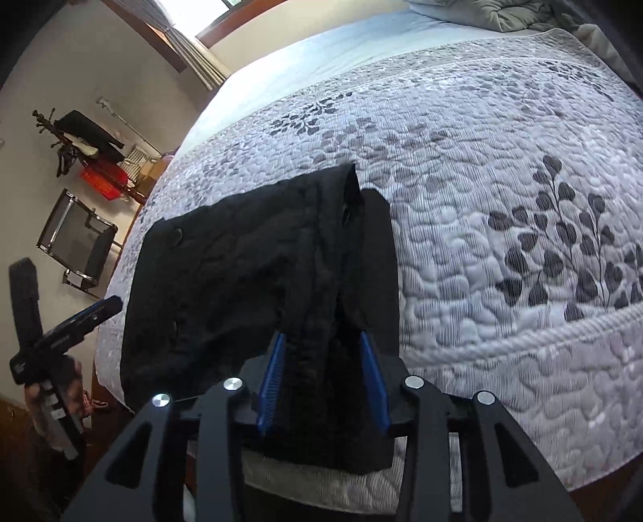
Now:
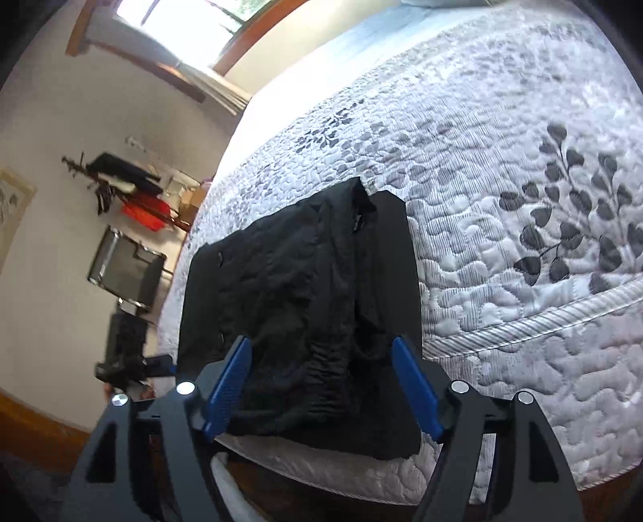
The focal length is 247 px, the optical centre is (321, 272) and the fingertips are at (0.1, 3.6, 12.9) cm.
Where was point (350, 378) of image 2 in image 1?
[326, 384]
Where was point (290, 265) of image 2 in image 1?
[267, 250]
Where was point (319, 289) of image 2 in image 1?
[299, 280]
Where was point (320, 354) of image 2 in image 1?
[295, 354]
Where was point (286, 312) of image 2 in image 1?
[258, 303]
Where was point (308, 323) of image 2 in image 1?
[282, 317]
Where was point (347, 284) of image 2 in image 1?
[331, 278]
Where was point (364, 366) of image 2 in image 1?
[336, 370]
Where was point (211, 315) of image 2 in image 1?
[164, 300]
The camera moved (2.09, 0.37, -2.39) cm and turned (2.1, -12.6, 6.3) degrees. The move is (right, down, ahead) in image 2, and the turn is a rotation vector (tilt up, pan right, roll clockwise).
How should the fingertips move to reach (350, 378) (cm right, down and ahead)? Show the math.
In image 1: (326, 384)
Lens distortion: small
With the camera's turn undone = (326, 384) rotated by (-2.1, 12.6, -6.3) degrees = (396, 395)
Shift in x = 396 - 350 = 46 px
Pixels from centre = 396 - 321 = 75 px
Depth = (focal length * move right - pixels from centre * move ahead) / shift = (247 * 2.09 - 75 * (-2.39)) / 46 = (516.23 - (-179.25)) / 46 = 695.48 / 46 = 15.1 cm
Right of the camera: about 1.9 cm
Down from the camera: about 6.9 cm
From the fingertips = (right, down, depth) - fingertips = (1.9, 6.9, 15.1) - (0.1, 3.6, 12.9) = (1.8, 3.3, 2.2) cm
Would the fingertips close on that exact spot? no
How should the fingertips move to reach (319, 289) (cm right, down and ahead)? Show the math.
In image 1: (299, 280)
Lens distortion: small
With the camera's turn undone = (299, 280) rotated by (-2.1, 12.6, -6.3) degrees = (355, 289)
Shift in x = 355 - 319 = 36 px
Pixels from centre = 355 - 321 = 34 px
Depth = (focal length * move right - pixels from centre * move ahead) / shift = (247 * 2.09 - 34 * (-2.39)) / 36 = (516.23 - (-81.26)) / 36 = 597.49 / 36 = 16.6 cm
Right of the camera = (x - centre x) * depth / focal length = (319 - 321) * 16.6 / 247 = -0.1 cm
Down from the camera = (y - centre y) * depth / focal length = (289 - 272) * 16.6 / 247 = 1.1 cm
From the fingertips = (right, down, depth) - fingertips = (-0.1, 1.1, 16.6) - (0.1, 3.6, 12.9) = (-0.2, -2.5, 3.7) cm
Would the fingertips close on that exact spot? no
